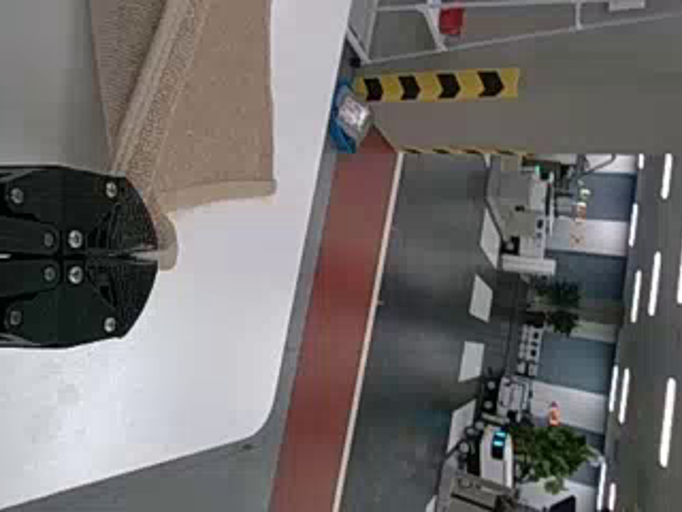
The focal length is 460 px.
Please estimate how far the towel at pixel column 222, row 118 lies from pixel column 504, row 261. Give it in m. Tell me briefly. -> ~8.87 m
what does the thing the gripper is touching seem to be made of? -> woven fabric
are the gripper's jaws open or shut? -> they look shut, pinching the edge of the cloth.
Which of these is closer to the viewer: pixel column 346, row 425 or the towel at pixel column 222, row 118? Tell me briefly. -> Looks like the towel at pixel column 222, row 118.
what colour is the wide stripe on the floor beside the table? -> dark red
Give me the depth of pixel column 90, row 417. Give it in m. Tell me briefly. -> Roughly 0.31 m from the viewpoint.
